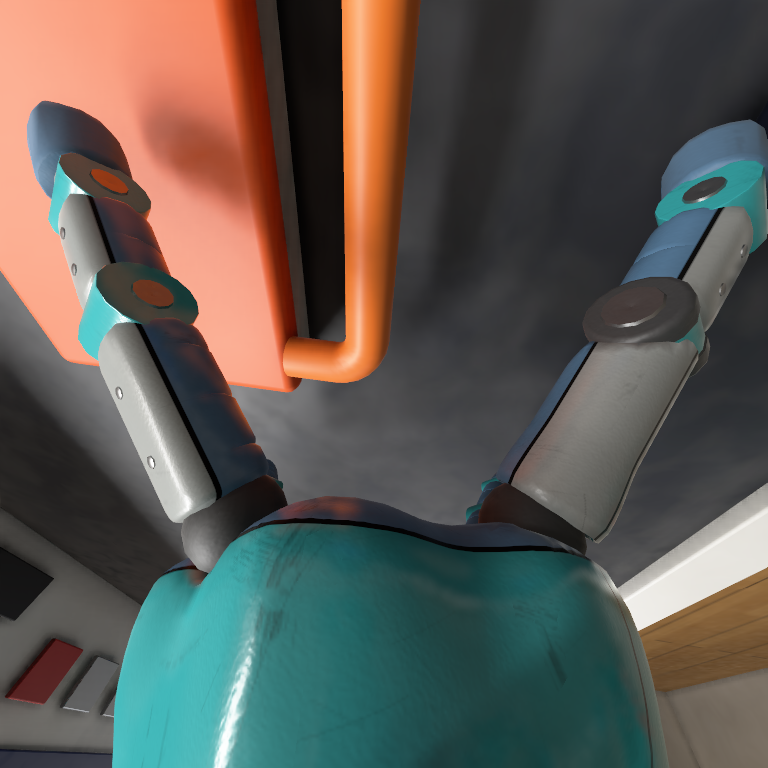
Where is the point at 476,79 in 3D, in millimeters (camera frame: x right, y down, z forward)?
(29, -95, 87)

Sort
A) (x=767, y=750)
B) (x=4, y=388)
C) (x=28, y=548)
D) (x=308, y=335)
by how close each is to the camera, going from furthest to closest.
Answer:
(x=767, y=750)
(x=28, y=548)
(x=4, y=388)
(x=308, y=335)

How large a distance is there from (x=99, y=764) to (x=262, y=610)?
959mm

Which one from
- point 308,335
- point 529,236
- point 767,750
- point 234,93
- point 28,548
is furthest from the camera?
point 767,750

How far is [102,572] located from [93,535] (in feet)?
0.567

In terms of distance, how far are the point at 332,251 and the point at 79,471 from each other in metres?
0.340

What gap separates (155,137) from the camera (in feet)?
0.239

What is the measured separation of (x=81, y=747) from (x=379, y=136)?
94.5cm

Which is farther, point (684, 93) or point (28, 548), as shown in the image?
point (28, 548)

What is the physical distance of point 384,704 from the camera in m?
0.023

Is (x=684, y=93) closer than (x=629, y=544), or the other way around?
(x=684, y=93)

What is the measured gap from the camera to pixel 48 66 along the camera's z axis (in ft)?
0.221

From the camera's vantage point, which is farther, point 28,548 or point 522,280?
point 28,548

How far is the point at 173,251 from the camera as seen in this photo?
9.0cm

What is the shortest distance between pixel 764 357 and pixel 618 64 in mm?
138

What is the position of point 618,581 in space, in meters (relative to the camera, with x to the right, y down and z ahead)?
(0.219, 0.184, 0.261)

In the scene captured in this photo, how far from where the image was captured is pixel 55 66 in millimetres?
67

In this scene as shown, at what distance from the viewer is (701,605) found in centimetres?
202.7

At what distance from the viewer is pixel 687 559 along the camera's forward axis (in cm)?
21.0

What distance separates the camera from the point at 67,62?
6.6 cm

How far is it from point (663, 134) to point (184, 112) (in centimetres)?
14.0

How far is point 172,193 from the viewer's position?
80 mm

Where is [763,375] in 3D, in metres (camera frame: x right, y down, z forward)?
(0.177, -0.004, 0.130)
